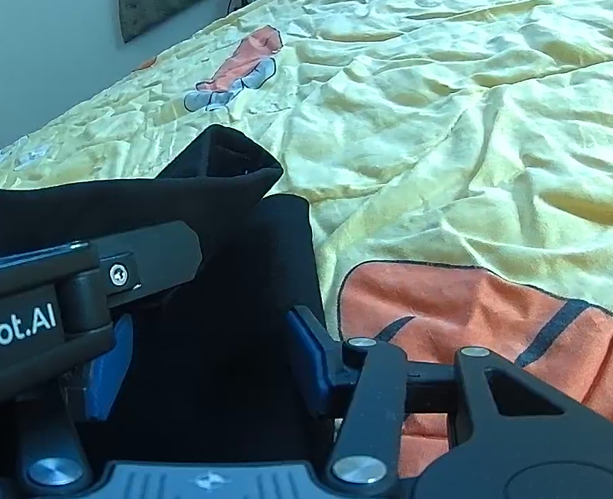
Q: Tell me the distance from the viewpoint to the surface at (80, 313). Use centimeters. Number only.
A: 7.9
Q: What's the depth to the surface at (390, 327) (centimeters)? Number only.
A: 17.4
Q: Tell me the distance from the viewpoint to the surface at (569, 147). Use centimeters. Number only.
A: 19.8
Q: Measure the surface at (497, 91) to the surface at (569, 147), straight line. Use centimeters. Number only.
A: 6.7
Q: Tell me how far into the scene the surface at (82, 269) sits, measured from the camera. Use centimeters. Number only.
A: 8.0
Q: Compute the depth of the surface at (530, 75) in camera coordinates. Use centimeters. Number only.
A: 24.9
